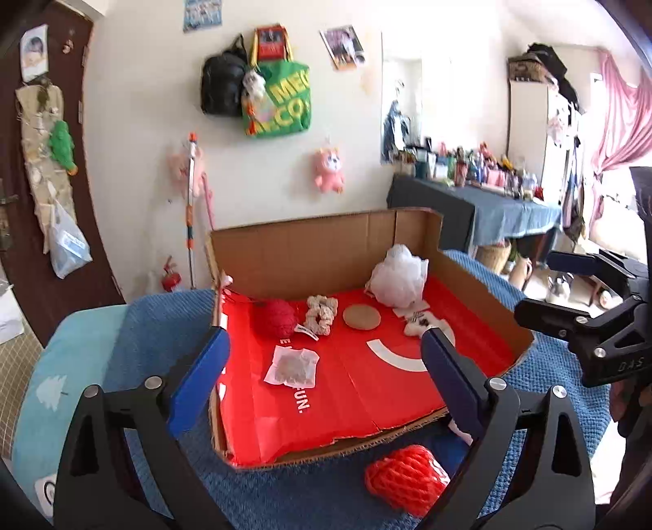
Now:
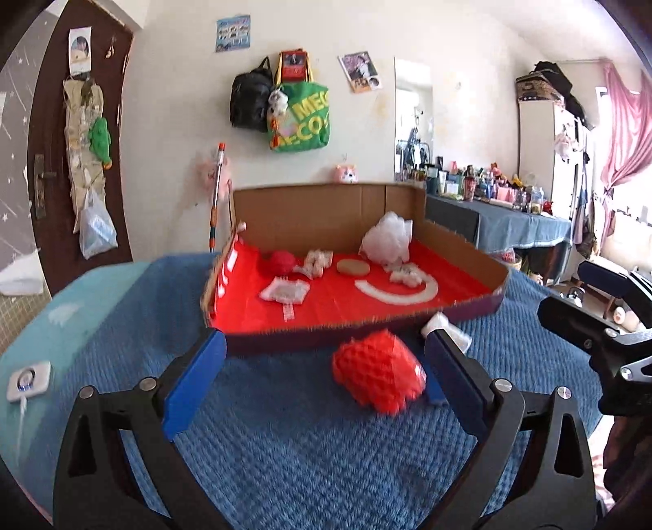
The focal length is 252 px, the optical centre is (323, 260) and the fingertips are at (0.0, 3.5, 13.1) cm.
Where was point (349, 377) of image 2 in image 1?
[384, 494]
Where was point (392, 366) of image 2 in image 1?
[428, 489]
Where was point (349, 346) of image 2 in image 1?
[383, 465]
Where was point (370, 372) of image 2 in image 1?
[408, 495]
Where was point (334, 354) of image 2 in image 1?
[367, 471]
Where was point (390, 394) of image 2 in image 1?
[425, 509]
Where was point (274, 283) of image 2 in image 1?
[277, 356]
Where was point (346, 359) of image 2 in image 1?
[383, 483]
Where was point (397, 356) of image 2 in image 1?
[433, 479]
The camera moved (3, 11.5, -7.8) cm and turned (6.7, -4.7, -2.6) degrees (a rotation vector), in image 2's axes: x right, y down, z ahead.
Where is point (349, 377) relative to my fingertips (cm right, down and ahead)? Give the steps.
Same point in image 1: (384, 494)
Lens distortion: too large to triangulate
Estimated depth ≈ 18.4 cm
Right of the camera ≈ 2.0 cm
Down from the camera ≈ 9.3 cm
From the fingertips = (right, down, depth) − fingertips = (2.0, 9.3, 18.4) − (0.0, 3.5, 13.1) = (2.0, 5.8, 5.3) cm
Would closing now pinch that exact spot? no
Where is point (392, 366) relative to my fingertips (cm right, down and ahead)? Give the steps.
Same point in image 1: (428, 489)
Lens distortion: too large to triangulate
Estimated depth ≈ 16.8 cm
Right of the camera ≈ 5.1 cm
Down from the camera ≈ 7.7 cm
From the fingertips = (right, down, depth) − fingertips = (5.1, 7.7, 16.8) − (0.0, 3.5, 13.1) = (5.1, 4.2, 3.7) cm
Would closing now pinch that exact spot? no
